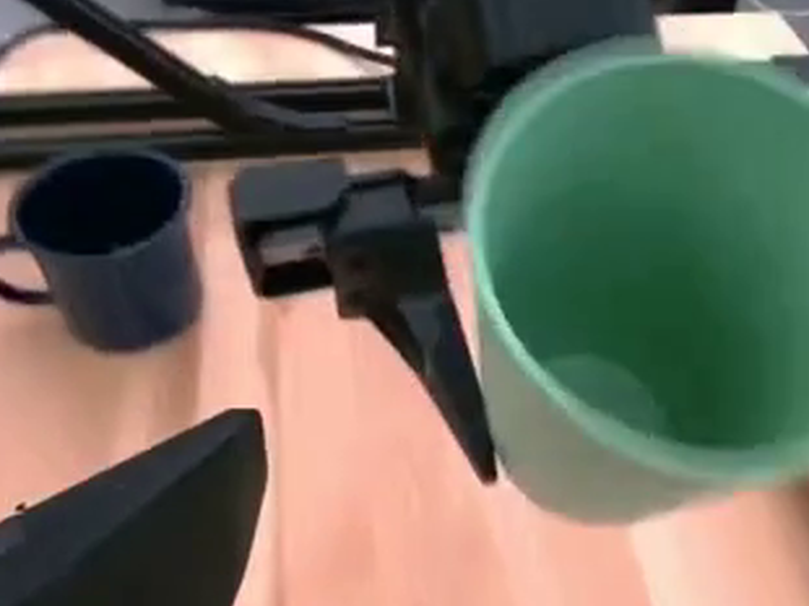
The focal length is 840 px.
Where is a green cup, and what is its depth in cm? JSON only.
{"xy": [706, 279], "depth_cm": 21.1}
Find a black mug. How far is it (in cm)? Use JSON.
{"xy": [100, 211], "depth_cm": 52.2}
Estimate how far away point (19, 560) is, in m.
0.065
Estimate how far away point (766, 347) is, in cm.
20.0
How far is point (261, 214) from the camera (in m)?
0.225
